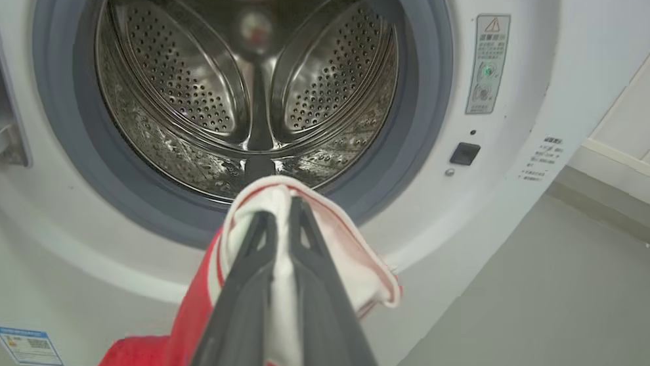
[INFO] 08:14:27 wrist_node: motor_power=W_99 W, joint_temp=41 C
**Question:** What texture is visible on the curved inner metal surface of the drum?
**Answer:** The metal surface is covered with numerous small round perforations.

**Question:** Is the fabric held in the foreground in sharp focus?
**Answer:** No, the fabric in the foreground appears somewhat soft and blurred.

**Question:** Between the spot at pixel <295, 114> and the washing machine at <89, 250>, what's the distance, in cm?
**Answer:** 47.1

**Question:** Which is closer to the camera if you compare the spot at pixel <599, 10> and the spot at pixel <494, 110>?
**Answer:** spot at pixel <599, 10>

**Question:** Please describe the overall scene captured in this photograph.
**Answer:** A dark grey gripper holds a red and white piece of fabric in front of a white front-loading washing machine. The machine's door opening is uncovered, revealing a shiny metal drum surrounded by a grey seal. A plain grey floor is visible at the lower right.

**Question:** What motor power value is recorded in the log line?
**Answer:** W_99 W

